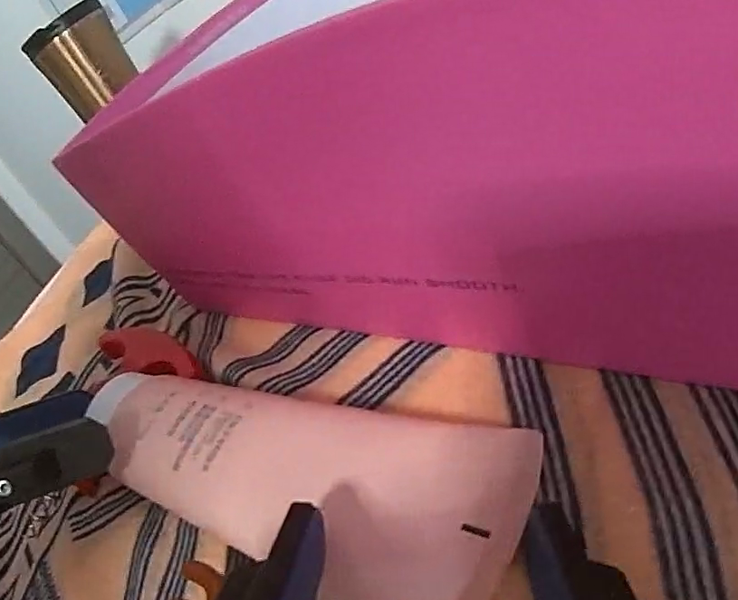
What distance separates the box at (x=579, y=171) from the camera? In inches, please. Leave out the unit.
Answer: 3.7
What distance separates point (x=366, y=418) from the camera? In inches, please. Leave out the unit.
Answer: 6.0
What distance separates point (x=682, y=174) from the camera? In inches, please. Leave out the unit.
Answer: 3.2
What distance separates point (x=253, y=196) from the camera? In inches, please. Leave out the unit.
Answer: 6.1
